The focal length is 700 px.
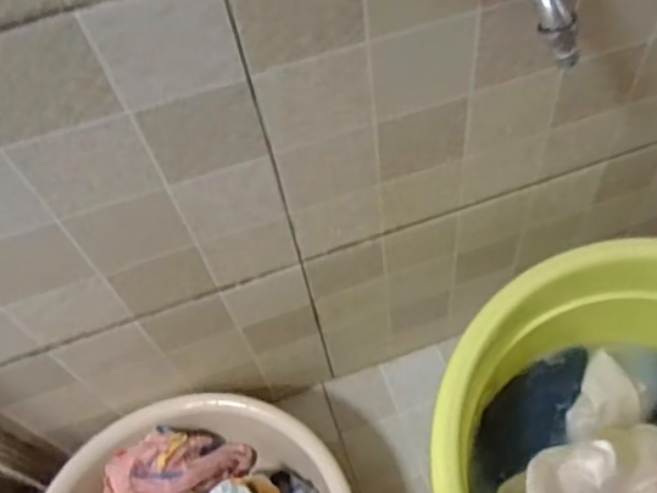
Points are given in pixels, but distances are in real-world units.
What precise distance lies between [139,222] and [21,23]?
179 mm

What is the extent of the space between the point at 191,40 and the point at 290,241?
22.8 centimetres

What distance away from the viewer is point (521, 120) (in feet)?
1.812

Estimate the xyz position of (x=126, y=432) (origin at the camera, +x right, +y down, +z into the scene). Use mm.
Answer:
(-207, 193, 739)

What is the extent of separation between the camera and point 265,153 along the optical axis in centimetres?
49.2

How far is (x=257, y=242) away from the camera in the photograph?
0.582m

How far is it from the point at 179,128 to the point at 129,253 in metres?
0.129

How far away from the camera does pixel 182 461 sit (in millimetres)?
743

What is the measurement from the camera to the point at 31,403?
68.4cm

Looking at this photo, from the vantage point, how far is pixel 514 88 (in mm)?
519

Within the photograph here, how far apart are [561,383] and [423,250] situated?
0.181 meters

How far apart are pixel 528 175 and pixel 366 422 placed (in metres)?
0.369

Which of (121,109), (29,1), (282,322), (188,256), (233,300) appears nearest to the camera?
(29,1)

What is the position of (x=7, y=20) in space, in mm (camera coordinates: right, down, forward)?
(-154, -109, 358)

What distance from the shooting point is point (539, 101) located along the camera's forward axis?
0.539m

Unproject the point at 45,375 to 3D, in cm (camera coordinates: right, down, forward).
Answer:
(-25.1, 11.6, 64.7)

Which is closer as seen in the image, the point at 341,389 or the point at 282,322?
the point at 282,322

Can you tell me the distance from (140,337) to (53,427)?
188 millimetres

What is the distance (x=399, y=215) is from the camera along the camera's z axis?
60.9 centimetres

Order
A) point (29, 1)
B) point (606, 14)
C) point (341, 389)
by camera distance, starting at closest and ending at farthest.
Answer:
1. point (29, 1)
2. point (606, 14)
3. point (341, 389)

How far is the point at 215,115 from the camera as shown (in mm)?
452

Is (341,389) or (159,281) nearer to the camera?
(159,281)

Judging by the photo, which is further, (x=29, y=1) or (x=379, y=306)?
(x=379, y=306)
